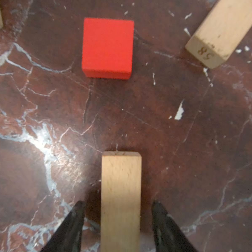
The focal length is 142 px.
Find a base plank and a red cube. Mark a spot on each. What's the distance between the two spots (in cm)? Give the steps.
Base plank: at (121, 185), depth ~ 8.9 cm
Red cube: at (107, 45), depth ~ 8.6 cm
Gap in the image plane ~ 8.1 cm
Depth gap = 8.9 - 8.6 = 0.3 cm
Straight-line distance = sqrt(gap in the image plane**2 + depth gap**2) = sqrt(8.1**2 + 0.3**2) = 8.1 cm
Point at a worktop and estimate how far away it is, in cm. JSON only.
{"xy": [7, 108], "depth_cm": 10.2}
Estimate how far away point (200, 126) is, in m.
0.102
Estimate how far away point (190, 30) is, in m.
0.100
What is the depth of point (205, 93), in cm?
10.2
